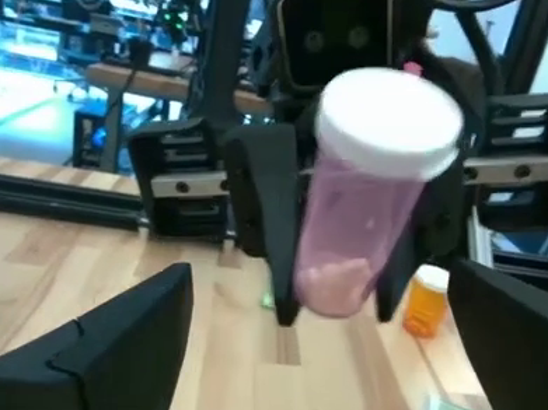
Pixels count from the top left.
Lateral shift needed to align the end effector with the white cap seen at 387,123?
11 mm to the right
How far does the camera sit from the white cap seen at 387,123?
88 mm
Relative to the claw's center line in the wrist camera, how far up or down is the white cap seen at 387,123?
40 mm up
